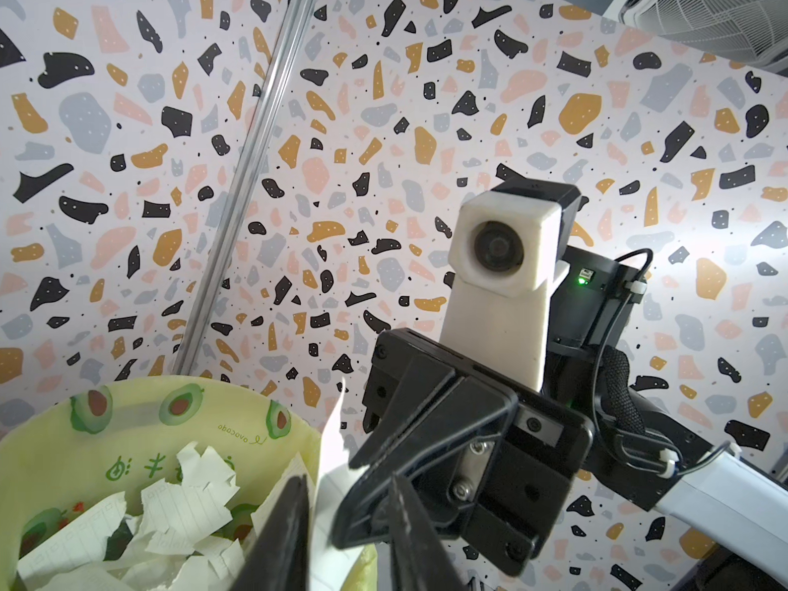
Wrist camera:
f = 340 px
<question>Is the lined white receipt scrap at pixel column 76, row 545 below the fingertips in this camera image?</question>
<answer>Yes.</answer>
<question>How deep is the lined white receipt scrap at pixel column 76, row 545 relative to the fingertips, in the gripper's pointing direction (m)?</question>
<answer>0.097 m from the fingertips.</answer>
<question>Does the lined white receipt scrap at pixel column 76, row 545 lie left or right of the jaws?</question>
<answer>From what I can see, left.</answer>
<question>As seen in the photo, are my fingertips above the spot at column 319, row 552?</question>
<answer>Yes.</answer>
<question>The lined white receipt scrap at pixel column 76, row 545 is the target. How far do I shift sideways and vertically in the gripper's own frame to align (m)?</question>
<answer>Move 0.220 m left and 0.198 m down.</answer>
